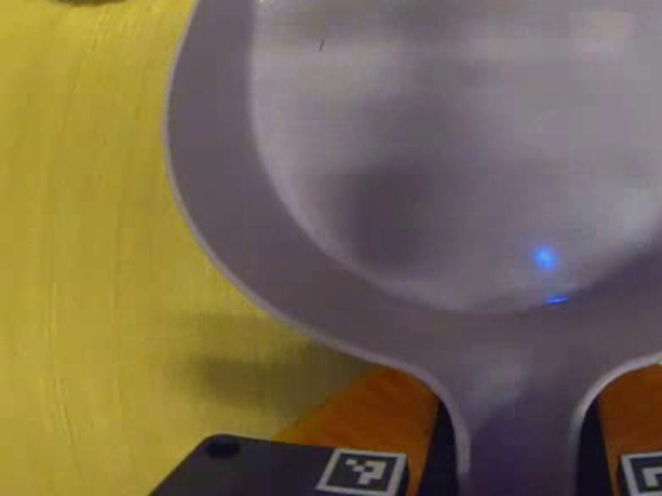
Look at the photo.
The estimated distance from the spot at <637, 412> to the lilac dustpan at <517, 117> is 9.9 centimetres.
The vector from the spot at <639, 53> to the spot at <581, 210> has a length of 6.0 centimetres.
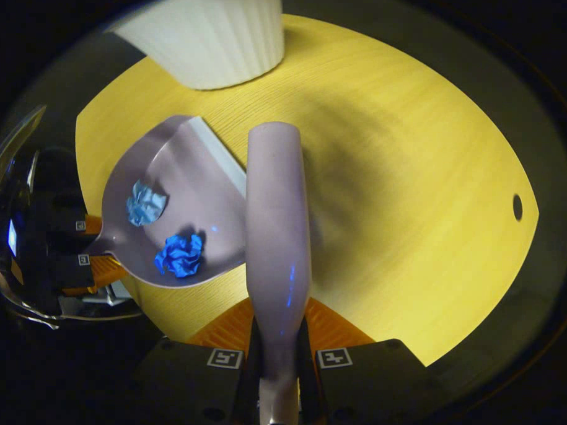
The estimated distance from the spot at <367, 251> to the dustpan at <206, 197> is 18.6 centimetres.
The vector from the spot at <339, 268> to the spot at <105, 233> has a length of 28.9 centimetres.
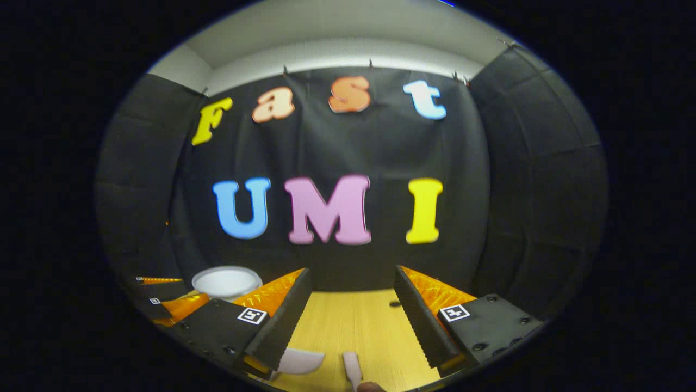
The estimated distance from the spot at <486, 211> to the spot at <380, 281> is 40.7 centimetres.
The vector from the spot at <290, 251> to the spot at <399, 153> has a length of 40.6 centimetres.
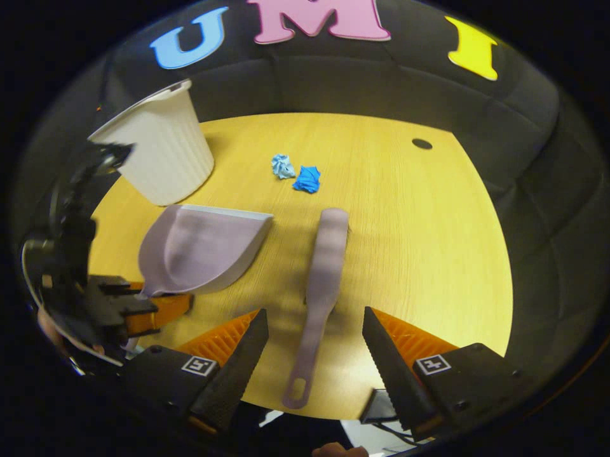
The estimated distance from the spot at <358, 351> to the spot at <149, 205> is 49.8 centimetres.
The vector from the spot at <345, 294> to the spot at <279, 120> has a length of 53.5 centimetres.
